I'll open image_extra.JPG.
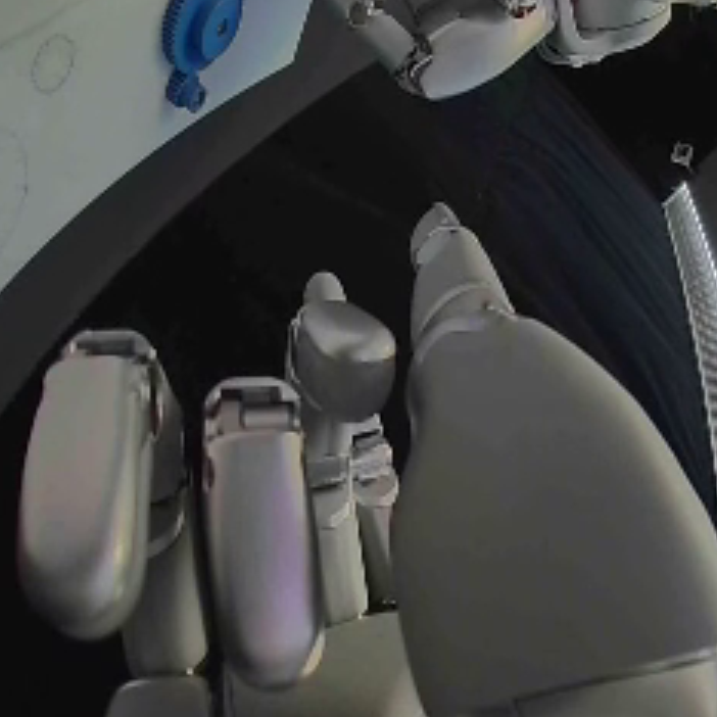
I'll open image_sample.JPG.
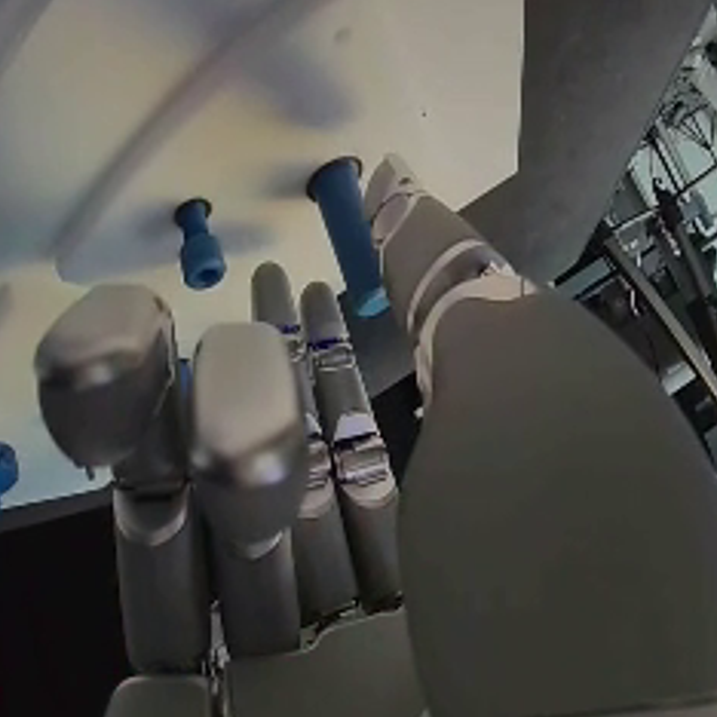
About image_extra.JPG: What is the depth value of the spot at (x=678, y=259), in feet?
Its depth is about 7.3 ft.
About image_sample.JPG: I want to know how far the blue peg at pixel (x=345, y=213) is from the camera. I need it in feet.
Close to 0.4 ft.
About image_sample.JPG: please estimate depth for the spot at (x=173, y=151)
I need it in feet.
0.3 ft from the camera.
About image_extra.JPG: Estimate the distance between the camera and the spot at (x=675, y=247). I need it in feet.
Close to 7.5 ft.
